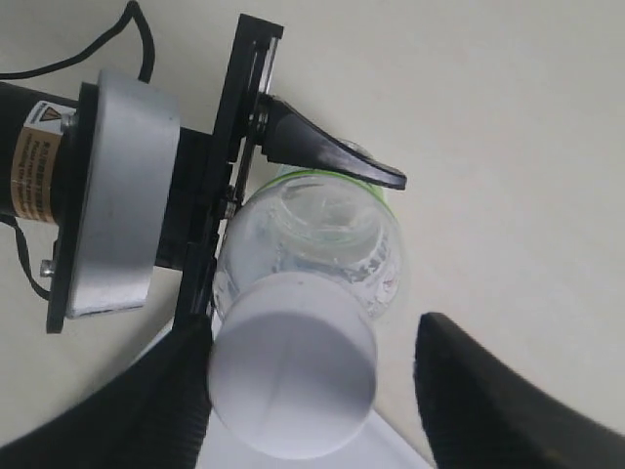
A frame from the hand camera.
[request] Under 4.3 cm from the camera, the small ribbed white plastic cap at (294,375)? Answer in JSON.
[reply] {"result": false}
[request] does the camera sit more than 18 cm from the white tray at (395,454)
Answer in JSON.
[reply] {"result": true}
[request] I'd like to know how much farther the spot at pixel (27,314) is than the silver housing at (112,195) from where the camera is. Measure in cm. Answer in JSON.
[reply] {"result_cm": 21.8}
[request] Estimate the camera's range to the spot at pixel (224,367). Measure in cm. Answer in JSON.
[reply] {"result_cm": 9.4}
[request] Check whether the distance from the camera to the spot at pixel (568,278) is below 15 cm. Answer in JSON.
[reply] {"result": false}
